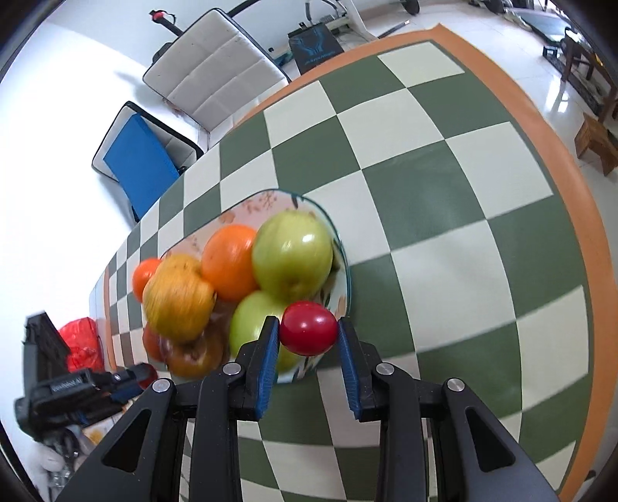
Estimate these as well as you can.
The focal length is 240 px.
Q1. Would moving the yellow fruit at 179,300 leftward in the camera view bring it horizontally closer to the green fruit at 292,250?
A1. No.

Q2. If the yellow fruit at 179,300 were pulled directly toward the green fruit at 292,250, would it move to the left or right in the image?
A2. Right.

